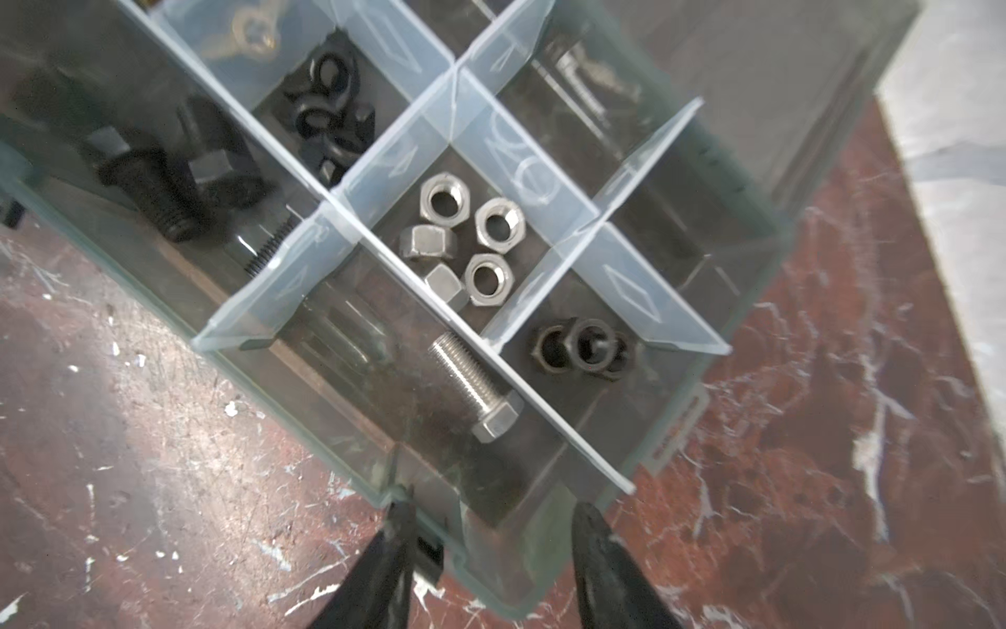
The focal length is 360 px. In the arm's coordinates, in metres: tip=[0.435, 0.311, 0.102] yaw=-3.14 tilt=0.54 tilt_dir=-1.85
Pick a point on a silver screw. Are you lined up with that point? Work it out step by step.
Silver screw: at (498, 409)
Going straight down, the gripper lands at: (457, 433)
Offset right in the picture ≈ 0.017 m
Offset up in the picture ≈ 0.015 m
Picture right, in the arm's axes = (cos(yaw), sin(yaw)) = (cos(-3.14), sin(-3.14)) = (-1.000, -0.002)
Picture up, in the arm's axes = (-sin(yaw), cos(yaw)) = (0.002, -1.000)
Move = offset right × picture right + offset up × picture up = 0.017 × (-1.000, -0.002) + 0.015 × (0.002, -1.000) = (-0.017, -0.015) m
New position = tip + move = (0.435, 0.311) + (-0.017, -0.015) = (0.418, 0.296) m
Distance to move = √((-0.017)² + (-0.015)²) = 0.023 m
Lined up (within 0.02 m)? 0.023 ≥ 0.02, so no
